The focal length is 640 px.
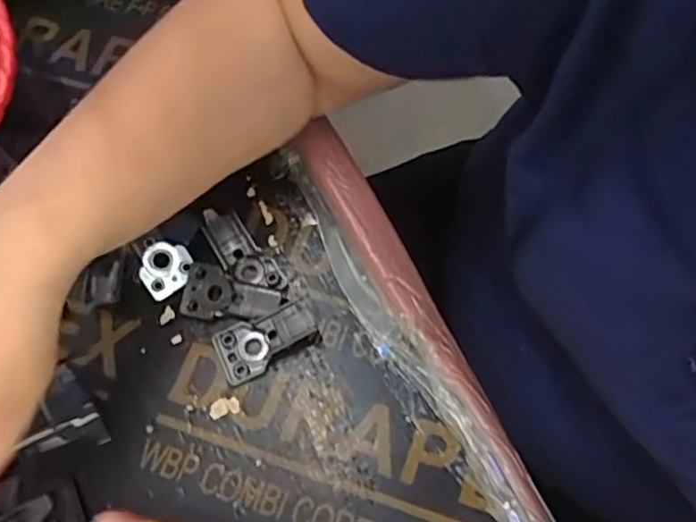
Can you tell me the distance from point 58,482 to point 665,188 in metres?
0.34

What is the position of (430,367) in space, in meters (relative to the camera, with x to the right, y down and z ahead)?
(0.047, 0.062, 0.373)

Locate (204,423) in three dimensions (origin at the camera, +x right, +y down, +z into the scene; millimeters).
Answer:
(-83, 93, 370)

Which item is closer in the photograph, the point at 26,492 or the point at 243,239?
the point at 26,492

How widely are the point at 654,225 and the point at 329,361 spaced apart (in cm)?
20.1

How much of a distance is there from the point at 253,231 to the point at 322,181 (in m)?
0.06

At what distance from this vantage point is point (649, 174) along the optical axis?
0.23m

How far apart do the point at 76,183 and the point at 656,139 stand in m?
0.24

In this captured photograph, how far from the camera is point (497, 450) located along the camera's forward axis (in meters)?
0.36

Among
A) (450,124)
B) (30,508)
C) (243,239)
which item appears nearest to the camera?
(30,508)

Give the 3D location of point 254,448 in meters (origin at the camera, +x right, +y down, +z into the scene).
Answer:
(-0.053, 0.106, 0.363)

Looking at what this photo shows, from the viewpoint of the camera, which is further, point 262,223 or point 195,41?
point 262,223

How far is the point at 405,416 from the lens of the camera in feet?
1.20

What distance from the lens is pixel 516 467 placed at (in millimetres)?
357

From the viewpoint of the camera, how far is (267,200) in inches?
16.72

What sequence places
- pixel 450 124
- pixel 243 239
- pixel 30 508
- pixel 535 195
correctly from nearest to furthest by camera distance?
1. pixel 535 195
2. pixel 30 508
3. pixel 243 239
4. pixel 450 124

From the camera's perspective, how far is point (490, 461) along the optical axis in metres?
0.35

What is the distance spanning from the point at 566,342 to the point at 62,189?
9.61 inches

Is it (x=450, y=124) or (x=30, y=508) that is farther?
(x=450, y=124)

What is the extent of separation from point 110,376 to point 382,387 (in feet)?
0.54

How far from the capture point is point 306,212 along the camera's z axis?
0.42 m

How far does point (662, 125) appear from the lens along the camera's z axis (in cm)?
21.9

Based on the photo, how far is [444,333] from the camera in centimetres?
38.1
